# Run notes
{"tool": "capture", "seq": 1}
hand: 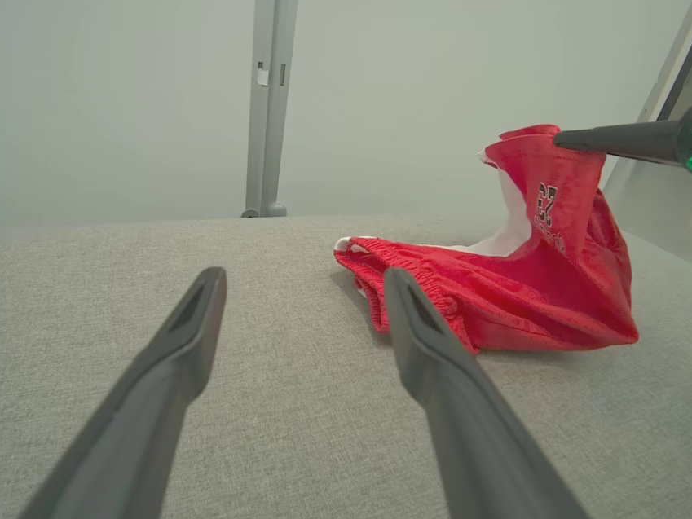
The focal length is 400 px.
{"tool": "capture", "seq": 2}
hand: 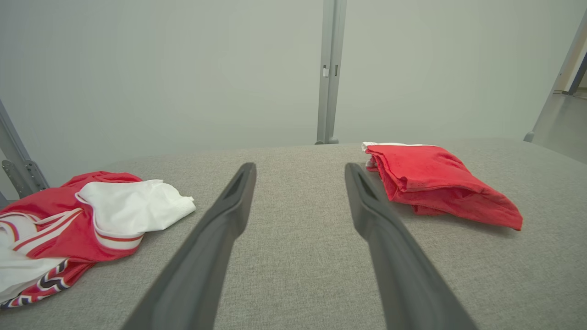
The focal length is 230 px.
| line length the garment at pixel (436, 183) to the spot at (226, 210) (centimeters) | 26.0 |
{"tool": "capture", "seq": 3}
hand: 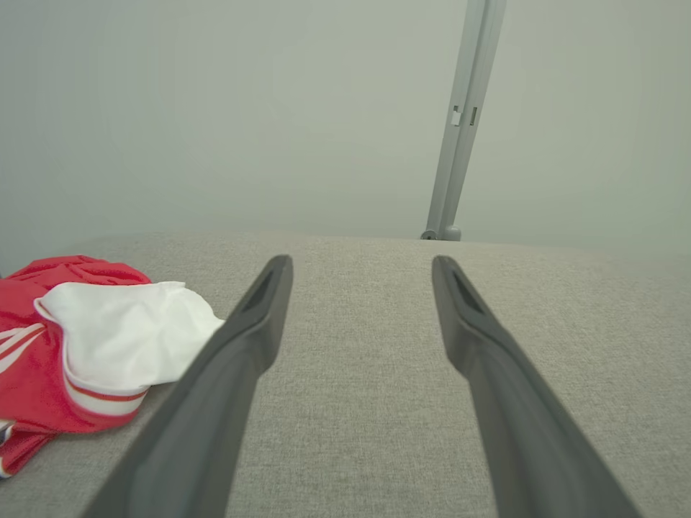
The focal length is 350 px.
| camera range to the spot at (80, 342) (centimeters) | 20.7 |
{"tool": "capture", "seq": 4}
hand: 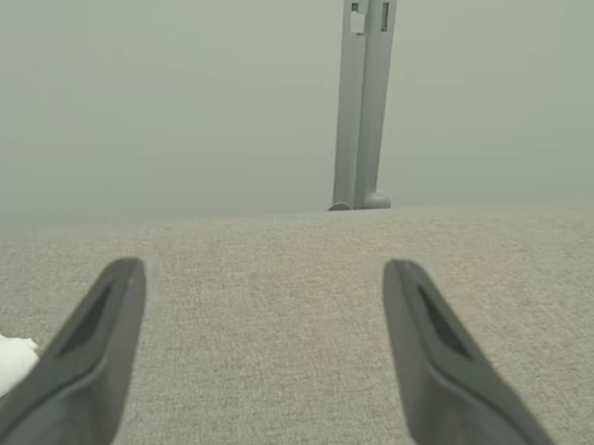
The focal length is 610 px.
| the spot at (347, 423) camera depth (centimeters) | 28.2 |
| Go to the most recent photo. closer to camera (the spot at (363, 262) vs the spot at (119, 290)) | spot at (119, 290) |
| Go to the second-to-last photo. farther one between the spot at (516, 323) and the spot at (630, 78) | spot at (630, 78) |
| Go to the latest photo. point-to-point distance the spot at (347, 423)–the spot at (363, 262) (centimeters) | 15.7 |
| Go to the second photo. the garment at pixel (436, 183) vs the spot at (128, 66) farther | spot at (128, 66) |
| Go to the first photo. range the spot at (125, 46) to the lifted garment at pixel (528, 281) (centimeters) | 61.8 |
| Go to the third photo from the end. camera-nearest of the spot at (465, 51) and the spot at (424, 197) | spot at (424, 197) |
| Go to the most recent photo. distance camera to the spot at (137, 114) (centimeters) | 75.3 |
